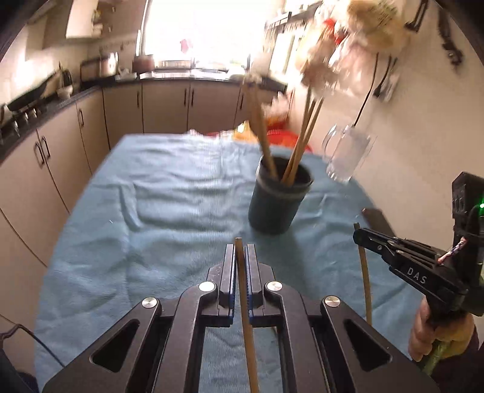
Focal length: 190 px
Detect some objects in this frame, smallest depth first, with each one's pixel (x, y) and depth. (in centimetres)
- dark gray cup: [274, 205]; 25.6 cm
- clear glass mug: [353, 145]; 41.6 cm
- red plastic basket: [286, 138]; 92.2 cm

